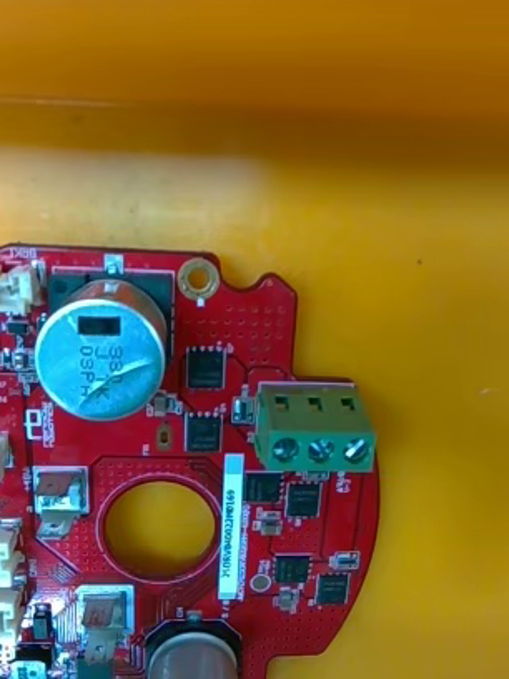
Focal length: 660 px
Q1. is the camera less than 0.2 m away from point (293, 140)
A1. Yes.

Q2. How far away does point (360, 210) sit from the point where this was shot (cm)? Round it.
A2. 10 cm.

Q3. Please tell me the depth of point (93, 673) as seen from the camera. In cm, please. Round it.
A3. 11 cm.

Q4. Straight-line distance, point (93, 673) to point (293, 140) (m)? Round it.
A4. 0.09 m.

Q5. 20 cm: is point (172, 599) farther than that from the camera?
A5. No.

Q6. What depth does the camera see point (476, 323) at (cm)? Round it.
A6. 10 cm.

